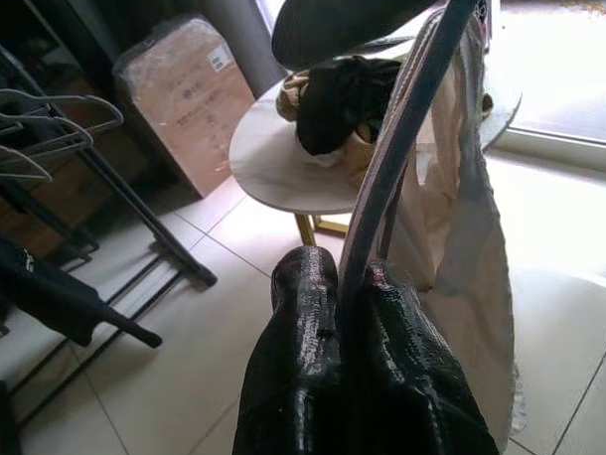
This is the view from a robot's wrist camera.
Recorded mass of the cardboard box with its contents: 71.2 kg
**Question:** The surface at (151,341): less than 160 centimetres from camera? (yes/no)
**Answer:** Yes

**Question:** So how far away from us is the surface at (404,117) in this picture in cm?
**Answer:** 6.8 centimetres

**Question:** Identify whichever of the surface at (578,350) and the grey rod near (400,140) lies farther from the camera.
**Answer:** The surface at (578,350)

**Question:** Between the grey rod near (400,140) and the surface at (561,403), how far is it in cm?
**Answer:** 88.2 centimetres

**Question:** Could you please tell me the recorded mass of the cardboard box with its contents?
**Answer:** 71.2 kg

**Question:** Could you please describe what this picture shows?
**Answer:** Two shiny black gripper fingers are in front of a hanging pale fabric bag with a dark strap, with a small round table holding a pile of dark and tan items, a plastic-wrapped cardboard box and a rack with hangers nearby.

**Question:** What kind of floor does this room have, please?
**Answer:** The floor is covered in large, pale tiles.

